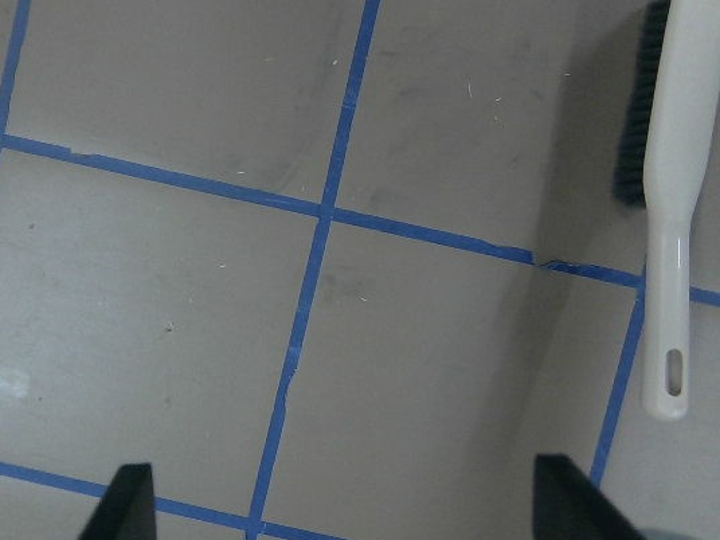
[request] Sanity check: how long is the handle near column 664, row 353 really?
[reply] 0.121 m
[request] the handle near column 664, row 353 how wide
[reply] 0.023 m
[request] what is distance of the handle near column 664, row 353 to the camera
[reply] 0.370 m
